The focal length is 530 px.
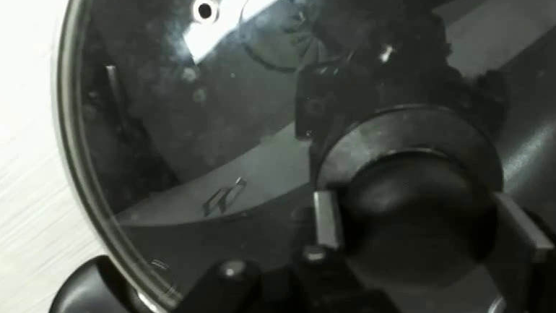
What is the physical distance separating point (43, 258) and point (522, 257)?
34.6 centimetres

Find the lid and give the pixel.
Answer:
[151,122]

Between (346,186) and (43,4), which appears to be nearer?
(346,186)

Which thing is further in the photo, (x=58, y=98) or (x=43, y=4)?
(x=43, y=4)

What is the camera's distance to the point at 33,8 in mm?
298

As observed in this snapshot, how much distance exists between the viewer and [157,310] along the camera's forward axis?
8.71 inches

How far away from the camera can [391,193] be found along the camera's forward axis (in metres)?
0.15

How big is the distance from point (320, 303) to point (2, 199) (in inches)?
12.78

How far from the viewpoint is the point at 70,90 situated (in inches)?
7.86

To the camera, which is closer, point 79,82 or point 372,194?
point 372,194

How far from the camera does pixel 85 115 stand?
20.2 cm

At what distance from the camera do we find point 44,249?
1.262ft

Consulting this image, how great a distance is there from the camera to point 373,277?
0.15 meters

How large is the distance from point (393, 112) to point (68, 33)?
118 millimetres

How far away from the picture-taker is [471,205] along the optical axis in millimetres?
148

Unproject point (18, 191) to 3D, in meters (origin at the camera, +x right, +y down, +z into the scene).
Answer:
(-0.170, 0.024, 0.361)

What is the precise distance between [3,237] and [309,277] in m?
0.33

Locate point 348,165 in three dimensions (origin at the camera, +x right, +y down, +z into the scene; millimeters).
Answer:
(22, 3, 163)
